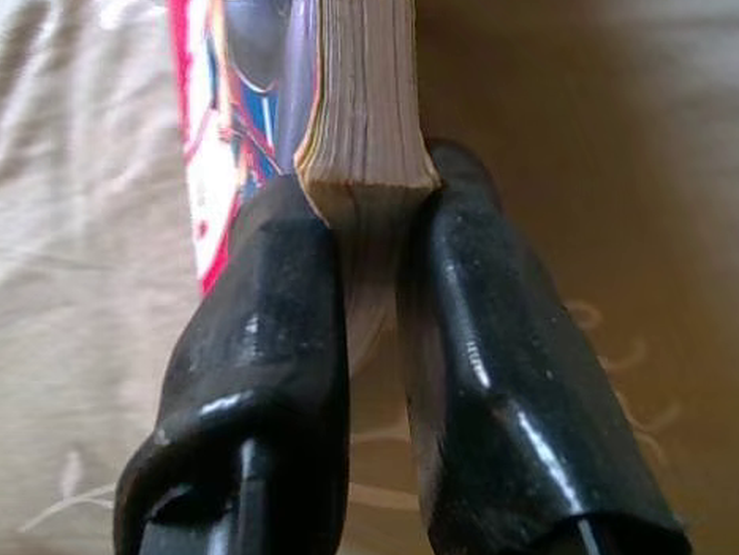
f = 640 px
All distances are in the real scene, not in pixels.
How far would I have to move to get from point x=141, y=187 to point x=685, y=324 in a straight line?

19.8 centimetres

Point x=220, y=56 is how far from the camera?

19.1 centimetres

What's the depth to point x=64, y=218?

26.9 centimetres

Can you measure point x=423, y=230 to point x=687, y=348?

10.8 centimetres

Roughly how far is point x=220, y=56 from point x=64, y=218 in the actual scene?

12.4 centimetres

Say the depth of point x=141, y=187.

24.9 centimetres

What distance separates point x=402, y=38 from the camera?

8.2 centimetres

Checking: how far is point x=685, y=324 from my camera right now?

15.4 centimetres

